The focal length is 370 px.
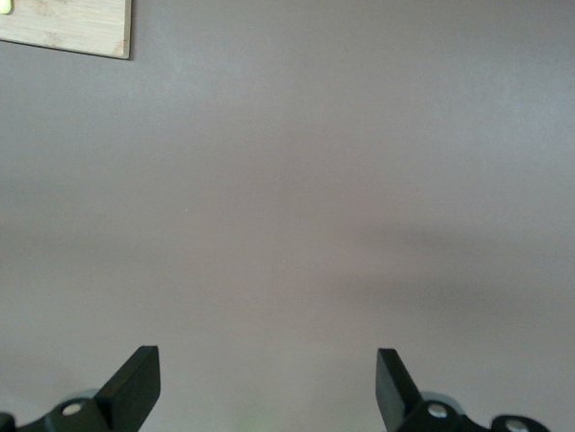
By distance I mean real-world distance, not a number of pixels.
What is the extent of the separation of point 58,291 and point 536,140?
76.9 centimetres

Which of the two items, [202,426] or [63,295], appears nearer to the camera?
[63,295]

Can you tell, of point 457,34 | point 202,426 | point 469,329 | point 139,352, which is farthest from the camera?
point 202,426

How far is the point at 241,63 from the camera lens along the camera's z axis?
515mm

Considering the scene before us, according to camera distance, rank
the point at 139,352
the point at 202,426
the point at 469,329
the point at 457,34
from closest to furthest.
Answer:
1. the point at 139,352
2. the point at 457,34
3. the point at 469,329
4. the point at 202,426

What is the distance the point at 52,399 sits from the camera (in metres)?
0.654

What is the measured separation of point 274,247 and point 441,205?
25.8 centimetres

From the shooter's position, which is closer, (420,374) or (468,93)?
(468,93)

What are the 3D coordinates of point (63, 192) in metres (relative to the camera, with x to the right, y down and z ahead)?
(-0.342, -0.036, 0.569)

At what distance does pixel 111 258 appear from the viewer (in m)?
0.589

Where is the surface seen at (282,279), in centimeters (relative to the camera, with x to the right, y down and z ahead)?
(-0.8, 10.0, 58.2)

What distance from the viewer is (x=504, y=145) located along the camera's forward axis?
519mm

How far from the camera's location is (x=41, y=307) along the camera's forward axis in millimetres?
615

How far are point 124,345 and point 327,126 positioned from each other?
488mm

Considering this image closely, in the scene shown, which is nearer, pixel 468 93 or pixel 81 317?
pixel 468 93

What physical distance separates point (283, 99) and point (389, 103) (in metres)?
0.149

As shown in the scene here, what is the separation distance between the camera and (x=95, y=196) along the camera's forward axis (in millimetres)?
568

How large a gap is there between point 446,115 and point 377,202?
15.4cm

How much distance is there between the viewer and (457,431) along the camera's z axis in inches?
3.76

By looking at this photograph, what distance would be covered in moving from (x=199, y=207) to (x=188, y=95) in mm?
163

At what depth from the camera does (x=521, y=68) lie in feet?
1.625

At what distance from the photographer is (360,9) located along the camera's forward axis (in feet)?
1.611

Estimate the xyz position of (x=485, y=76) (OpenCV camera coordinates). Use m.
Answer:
(0.273, -0.191, 0.500)
